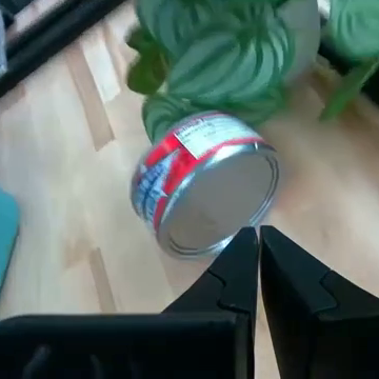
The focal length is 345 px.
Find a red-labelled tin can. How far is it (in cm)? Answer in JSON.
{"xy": [206, 184], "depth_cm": 16.9}
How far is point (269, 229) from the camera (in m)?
0.10
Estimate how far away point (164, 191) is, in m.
0.16
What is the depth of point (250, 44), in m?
0.17
